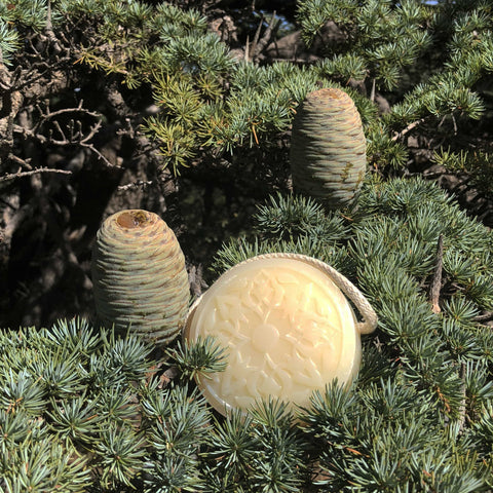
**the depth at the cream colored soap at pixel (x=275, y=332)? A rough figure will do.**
About 18 inches from the camera.

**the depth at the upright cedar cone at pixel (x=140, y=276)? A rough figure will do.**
About 18 inches from the camera.

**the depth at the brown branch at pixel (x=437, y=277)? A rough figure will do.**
About 20 inches from the camera.

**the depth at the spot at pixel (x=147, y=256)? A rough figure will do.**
About 18 inches from the camera.

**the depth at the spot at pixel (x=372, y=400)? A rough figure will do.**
About 17 inches from the camera.

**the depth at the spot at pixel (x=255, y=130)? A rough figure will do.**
About 24 inches from the camera.

